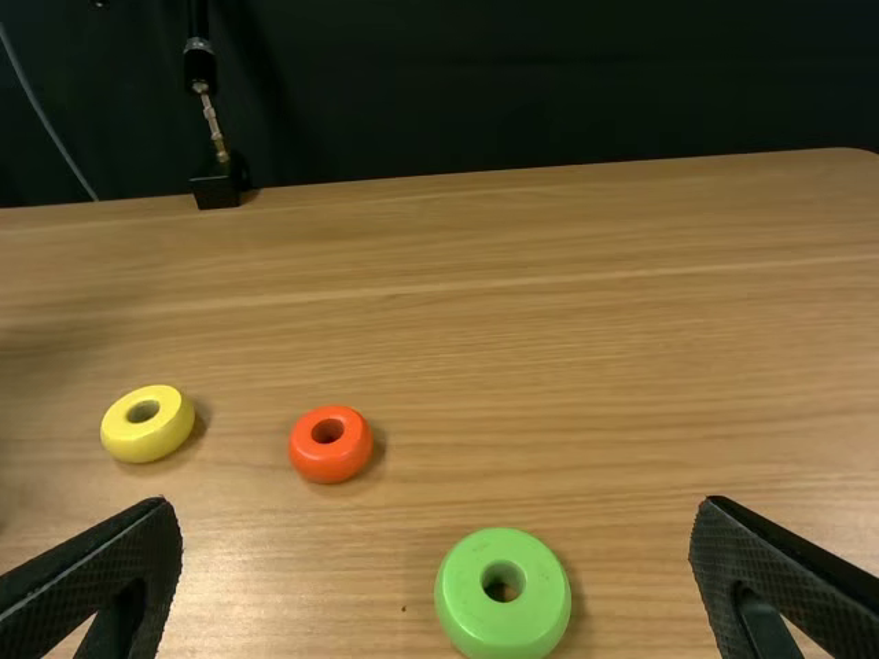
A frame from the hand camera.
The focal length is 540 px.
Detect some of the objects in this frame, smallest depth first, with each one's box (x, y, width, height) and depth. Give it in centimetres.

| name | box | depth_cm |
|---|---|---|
| green ring | [434, 529, 137, 130] | 19.4 |
| red ring | [288, 406, 86, 77] | 27.1 |
| yellow ring | [100, 384, 95, 79] | 29.1 |

